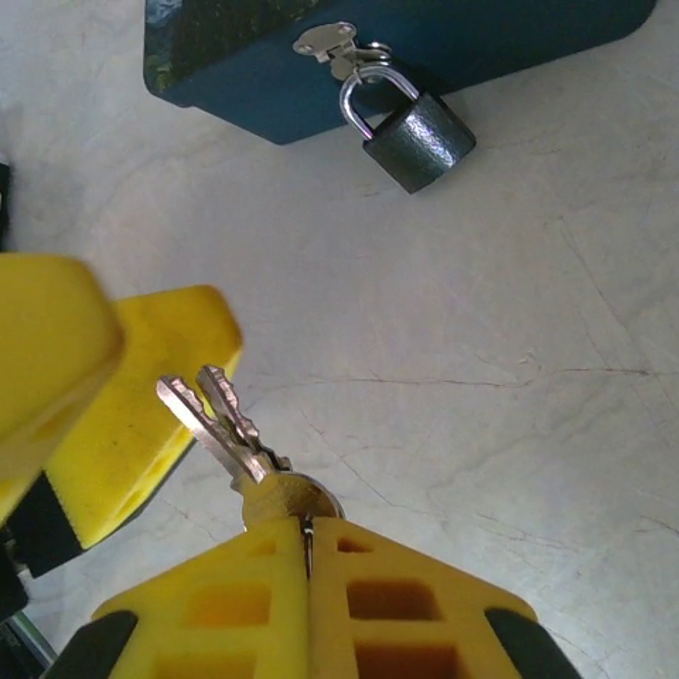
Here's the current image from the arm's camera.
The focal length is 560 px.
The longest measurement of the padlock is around 4.9 centimetres.
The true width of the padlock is 3.0 centimetres.
